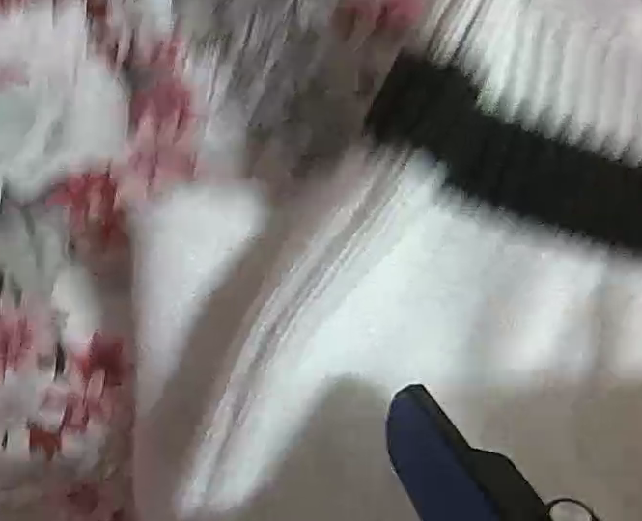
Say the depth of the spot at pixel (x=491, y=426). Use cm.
14.1 cm from the camera.
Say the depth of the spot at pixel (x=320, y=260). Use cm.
12.6 cm from the camera.
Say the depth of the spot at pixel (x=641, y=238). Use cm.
14.7 cm from the camera.
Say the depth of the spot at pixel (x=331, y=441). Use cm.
13.6 cm from the camera.
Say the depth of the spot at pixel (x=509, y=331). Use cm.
14.8 cm from the camera.
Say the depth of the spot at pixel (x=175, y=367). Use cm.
14.0 cm from the camera.
